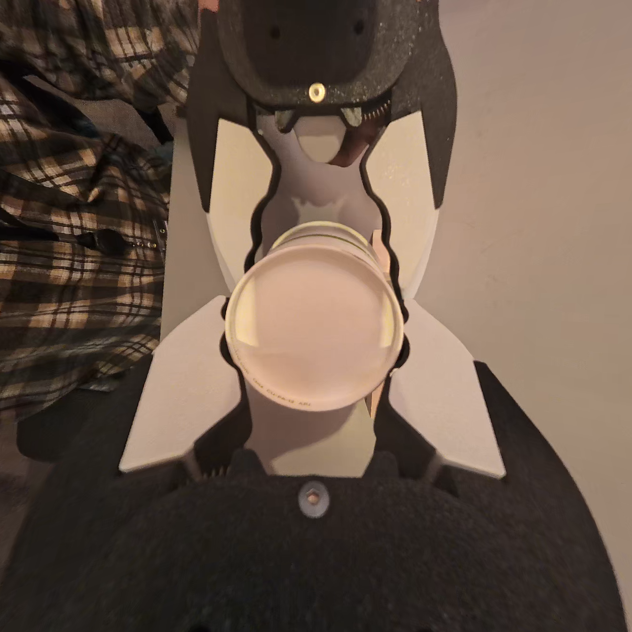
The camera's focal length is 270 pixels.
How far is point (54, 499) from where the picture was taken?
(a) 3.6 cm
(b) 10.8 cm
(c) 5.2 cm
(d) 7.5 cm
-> c
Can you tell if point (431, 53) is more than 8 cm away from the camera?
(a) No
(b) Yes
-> b
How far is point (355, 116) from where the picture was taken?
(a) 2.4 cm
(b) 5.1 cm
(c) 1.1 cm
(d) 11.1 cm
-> d
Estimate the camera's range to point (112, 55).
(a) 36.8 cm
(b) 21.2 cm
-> b
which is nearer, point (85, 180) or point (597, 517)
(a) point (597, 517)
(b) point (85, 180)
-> a
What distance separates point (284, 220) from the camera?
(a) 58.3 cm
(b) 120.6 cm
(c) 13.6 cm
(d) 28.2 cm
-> d
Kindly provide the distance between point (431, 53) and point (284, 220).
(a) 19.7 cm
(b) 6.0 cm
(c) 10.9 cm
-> a
